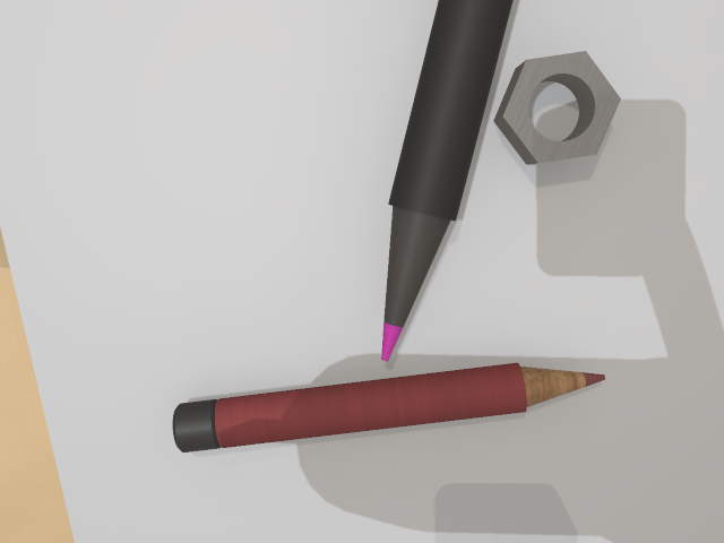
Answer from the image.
* **range to the marker at [370, 405] (millimeters):** 187
* **depth at the nut at [587, 97] (millimeters):** 182
* **depth reading for point [377, 412] (millimeters):** 187
* **point [91, 511] depth (from camera) (millimeters):** 205
* **point [541, 164] camera distance (millimeters):** 193
* **point [249, 356] depth (from camera) (millimeters):** 199
* **depth at point [657, 484] (millimeters):** 203
